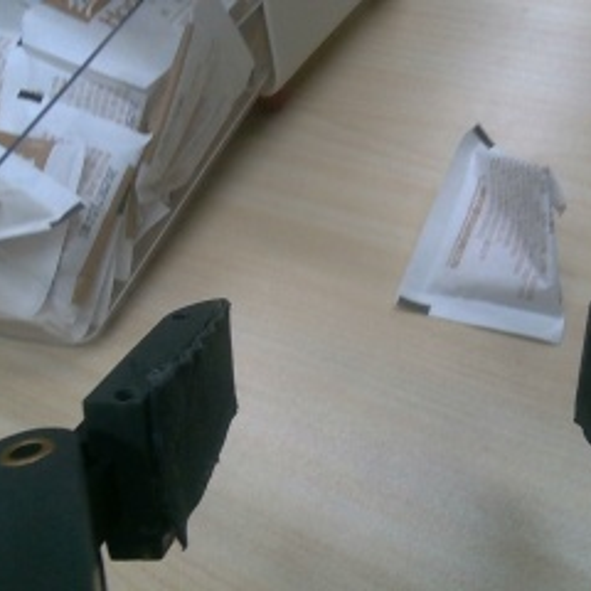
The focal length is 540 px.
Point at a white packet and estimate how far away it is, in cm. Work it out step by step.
Pixel: (481, 277)
Endpoints: (476, 322), (537, 167)
Apparent span = √((537 - 476)² + (322 - 167)²) = 167 px
Actual span ≈ 4.8 cm
Depth = focal length · actual span / apparent span = 540 · 4.8 / 167 = 15.5 cm
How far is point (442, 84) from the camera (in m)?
0.233
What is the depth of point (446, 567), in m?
0.121
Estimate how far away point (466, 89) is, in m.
0.230
